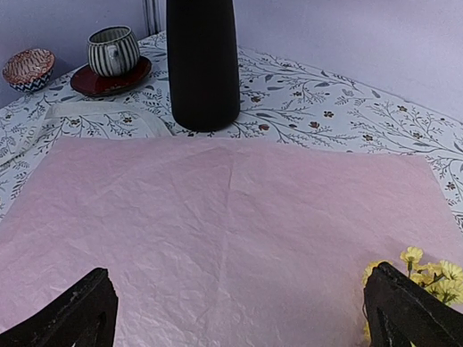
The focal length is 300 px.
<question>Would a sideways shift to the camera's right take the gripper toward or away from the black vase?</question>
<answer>Away from.</answer>
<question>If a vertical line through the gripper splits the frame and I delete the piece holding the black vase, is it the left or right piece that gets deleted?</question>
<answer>Left.</answer>
